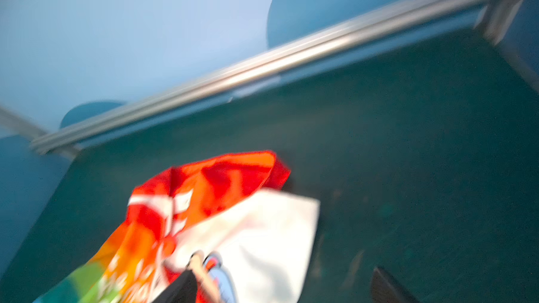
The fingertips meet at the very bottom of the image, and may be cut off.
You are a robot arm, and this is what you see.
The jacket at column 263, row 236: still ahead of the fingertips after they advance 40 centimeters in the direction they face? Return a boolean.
false
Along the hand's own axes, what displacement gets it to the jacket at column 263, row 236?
left by 1.9 centimeters, down by 12.6 centimeters and forward by 15.0 centimeters
